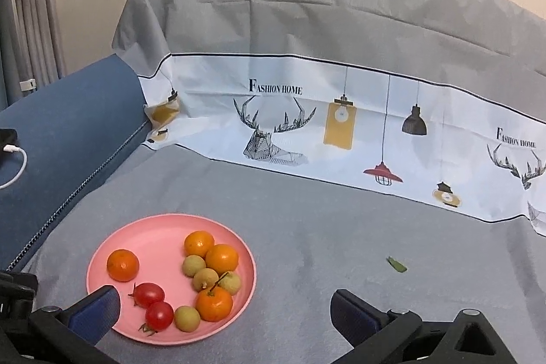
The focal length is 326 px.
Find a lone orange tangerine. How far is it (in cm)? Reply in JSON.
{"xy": [123, 265], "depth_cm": 36.6}
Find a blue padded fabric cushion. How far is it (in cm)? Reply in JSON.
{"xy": [54, 149], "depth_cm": 41.4}
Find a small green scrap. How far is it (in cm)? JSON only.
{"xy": [397, 265], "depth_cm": 40.3}
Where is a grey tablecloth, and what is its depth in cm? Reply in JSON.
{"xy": [338, 252], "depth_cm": 42.8}
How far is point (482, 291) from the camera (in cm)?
35.2
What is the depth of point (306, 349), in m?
0.316
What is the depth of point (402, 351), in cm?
7.1
